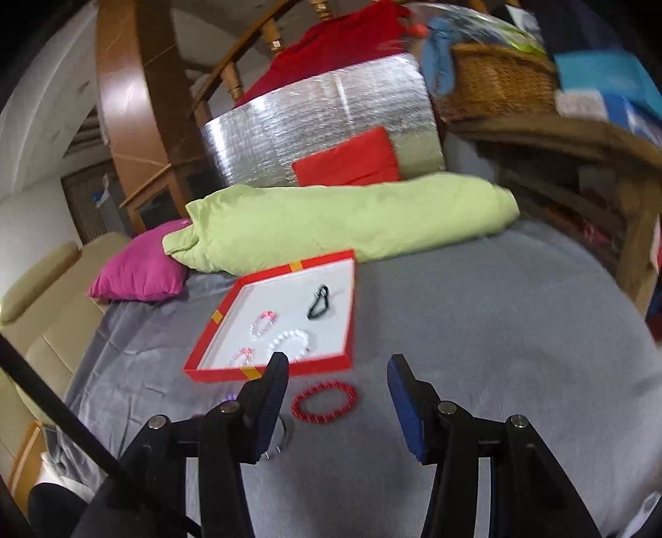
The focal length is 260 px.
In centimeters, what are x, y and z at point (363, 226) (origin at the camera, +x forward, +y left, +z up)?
(47.2, -5.5, 12.1)

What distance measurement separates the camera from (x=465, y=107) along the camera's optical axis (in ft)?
1.56

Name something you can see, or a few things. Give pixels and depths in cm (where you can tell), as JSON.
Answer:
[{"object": "tray", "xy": [314, 366], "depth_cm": 28.8}, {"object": "red bead bracelet", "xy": [325, 401]}]

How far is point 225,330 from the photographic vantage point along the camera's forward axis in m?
0.43

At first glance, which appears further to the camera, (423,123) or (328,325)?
(423,123)

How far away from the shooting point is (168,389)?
344 mm

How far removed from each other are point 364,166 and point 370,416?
34.65 inches

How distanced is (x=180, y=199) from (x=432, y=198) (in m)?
0.98

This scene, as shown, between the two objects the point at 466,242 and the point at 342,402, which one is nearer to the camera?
the point at 342,402

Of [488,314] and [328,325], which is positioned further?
[328,325]

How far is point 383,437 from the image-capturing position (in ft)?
0.67

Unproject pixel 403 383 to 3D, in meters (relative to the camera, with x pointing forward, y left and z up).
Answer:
(0.092, -0.027, -0.037)

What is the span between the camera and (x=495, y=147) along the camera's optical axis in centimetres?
72.9

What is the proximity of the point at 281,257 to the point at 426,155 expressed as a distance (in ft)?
2.49

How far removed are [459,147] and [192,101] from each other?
50.36 inches

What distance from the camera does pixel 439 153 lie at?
857mm

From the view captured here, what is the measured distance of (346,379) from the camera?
0.905ft

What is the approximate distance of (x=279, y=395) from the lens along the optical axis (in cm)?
9.7
